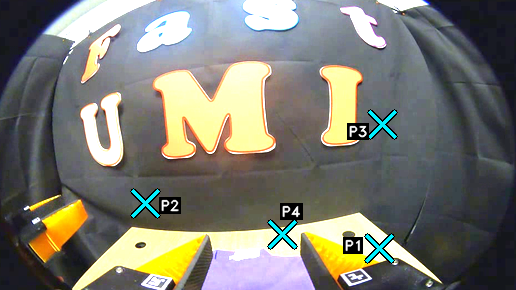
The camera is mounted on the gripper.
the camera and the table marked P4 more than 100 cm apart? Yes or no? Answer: no
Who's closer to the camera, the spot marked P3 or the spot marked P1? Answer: the spot marked P1
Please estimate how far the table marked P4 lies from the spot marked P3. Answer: 61.8 cm
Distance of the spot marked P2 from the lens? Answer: 55.6 cm
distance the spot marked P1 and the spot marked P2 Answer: 89.3 cm
